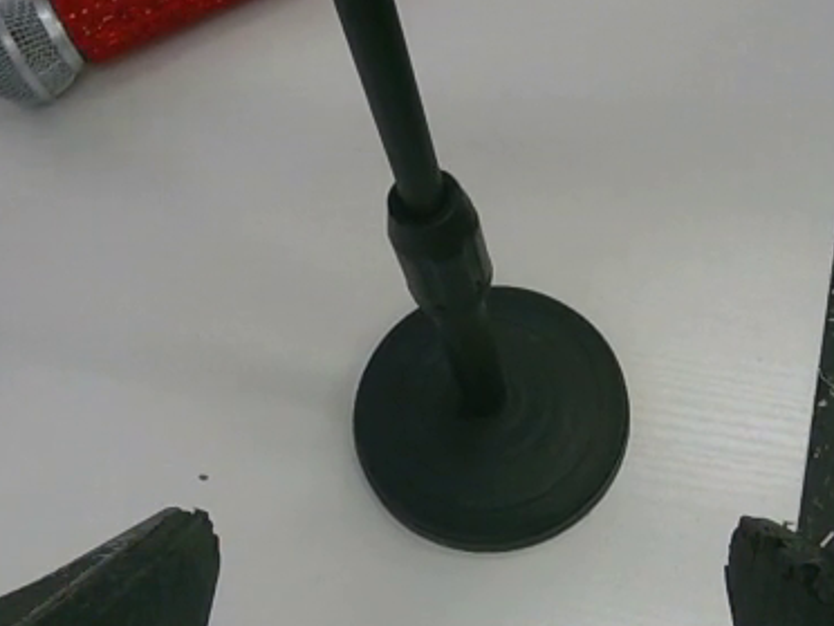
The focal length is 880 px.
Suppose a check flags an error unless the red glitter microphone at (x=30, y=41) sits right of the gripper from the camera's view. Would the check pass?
no
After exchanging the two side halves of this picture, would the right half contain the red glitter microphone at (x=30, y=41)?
yes
